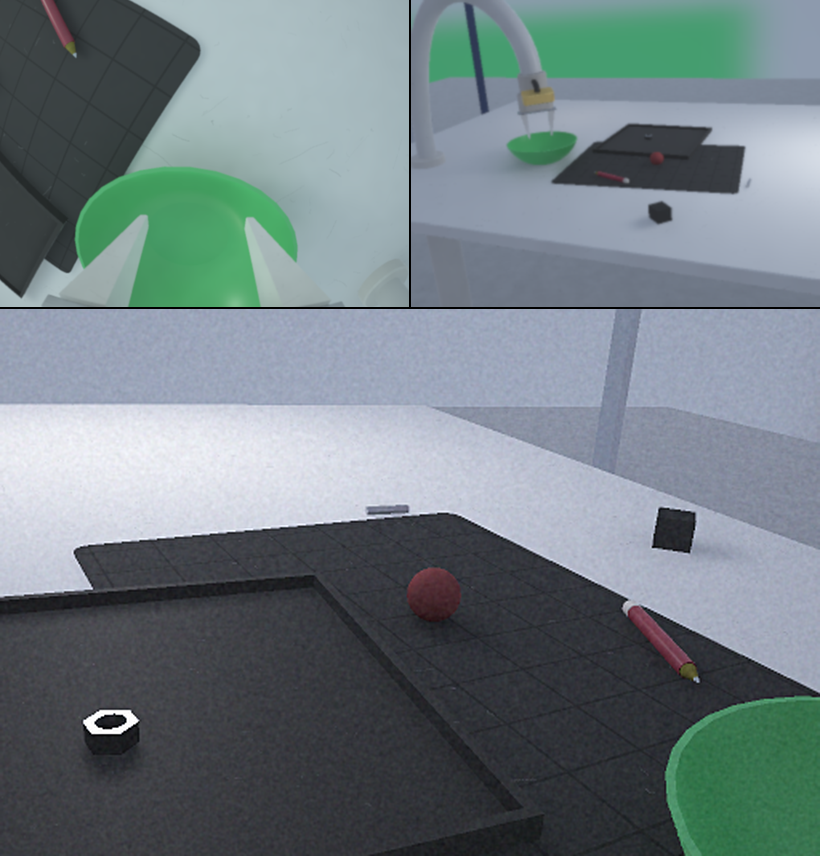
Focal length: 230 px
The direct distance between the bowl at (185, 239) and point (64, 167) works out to 13.9 cm.
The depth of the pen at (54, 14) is 14.9 cm.
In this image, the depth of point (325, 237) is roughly 22.8 cm.
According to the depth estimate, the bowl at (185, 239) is 21.9 cm from the camera.
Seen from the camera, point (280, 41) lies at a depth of 16.9 cm.
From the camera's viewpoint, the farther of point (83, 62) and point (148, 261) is point (148, 261).
